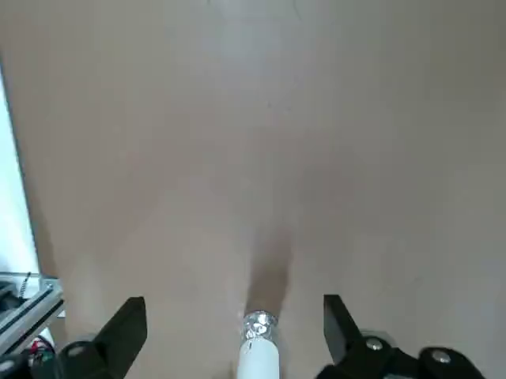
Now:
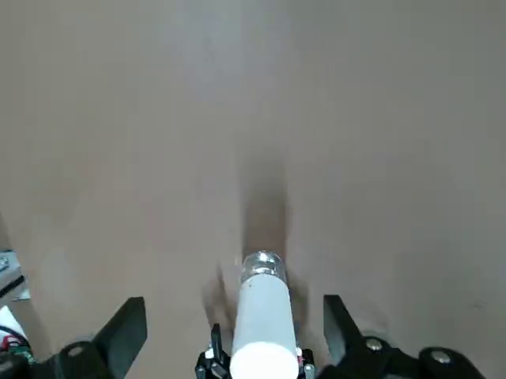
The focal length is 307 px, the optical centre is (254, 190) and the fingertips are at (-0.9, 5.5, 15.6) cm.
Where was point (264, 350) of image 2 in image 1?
out of view
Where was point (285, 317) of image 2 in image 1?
out of view
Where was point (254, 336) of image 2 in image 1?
out of view
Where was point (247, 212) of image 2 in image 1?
[252, 268]
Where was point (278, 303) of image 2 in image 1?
[270, 371]
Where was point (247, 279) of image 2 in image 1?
[247, 339]
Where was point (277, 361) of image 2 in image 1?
out of view
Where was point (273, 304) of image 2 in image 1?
[266, 372]
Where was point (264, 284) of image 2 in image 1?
[260, 349]
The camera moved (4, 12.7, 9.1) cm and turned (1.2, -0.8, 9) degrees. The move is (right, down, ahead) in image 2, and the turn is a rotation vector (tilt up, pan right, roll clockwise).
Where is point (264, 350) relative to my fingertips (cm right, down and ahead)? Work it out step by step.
Same point in image 1: out of view, so can't triangulate
Depth by eye ≈ 24.2 cm
Right of the camera ≈ 0.8 cm
Down from the camera ≈ 12.8 cm
Offset = (right, down, depth) - fingertips = (0.8, 12.8, 24.2) - (-0.9, 5.5, 15.6) = (1.7, 7.3, 8.6) cm
Between the fingers? no
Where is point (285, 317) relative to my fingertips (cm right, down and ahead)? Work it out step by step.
Same point in image 1: out of view, so can't triangulate
Depth by eye ≈ 28.6 cm
Right of the camera = (x - centre x) · depth / focal length = (285 - 254) · 28.6 / 307 = 2.9 cm
Down from the camera = (y - centre y) · depth / focal length = (317 - 190) · 28.6 / 307 = 11.8 cm
Offset = (right, down, depth) - fingertips = (2.9, 11.8, 28.6) - (-0.9, 5.5, 15.6) = (3.8, 6.3, 13.0) cm
Between the fingers? no
